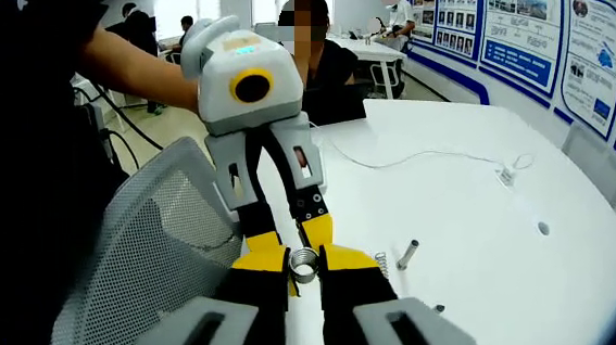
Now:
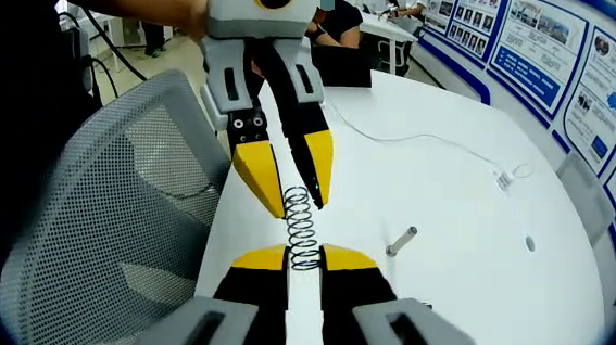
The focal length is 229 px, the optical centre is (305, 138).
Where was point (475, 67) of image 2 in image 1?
[467, 68]
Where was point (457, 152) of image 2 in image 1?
[457, 161]
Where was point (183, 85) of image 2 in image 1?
[194, 149]
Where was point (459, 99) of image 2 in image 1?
[454, 107]
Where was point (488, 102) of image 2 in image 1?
[486, 100]
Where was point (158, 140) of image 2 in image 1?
[180, 200]
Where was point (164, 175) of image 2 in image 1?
[190, 229]
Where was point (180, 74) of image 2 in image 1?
[190, 140]
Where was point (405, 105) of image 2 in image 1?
[401, 128]
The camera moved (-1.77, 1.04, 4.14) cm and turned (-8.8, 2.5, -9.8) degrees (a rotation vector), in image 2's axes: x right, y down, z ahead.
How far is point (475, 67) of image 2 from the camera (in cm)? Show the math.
Same point in image 1: (467, 68)
Lens distortion: too large to triangulate
Depth by eye ≈ 232.5 cm
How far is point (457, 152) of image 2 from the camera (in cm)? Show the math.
Same point in image 1: (457, 161)
Lens distortion: too large to triangulate
Depth by eye ≈ 46.5 cm
